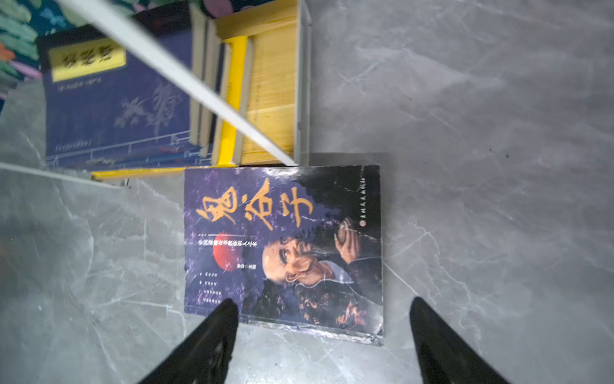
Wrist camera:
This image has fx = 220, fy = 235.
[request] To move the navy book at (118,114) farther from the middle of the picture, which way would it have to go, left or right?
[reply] Left.
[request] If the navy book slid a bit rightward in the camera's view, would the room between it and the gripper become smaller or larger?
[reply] Smaller.
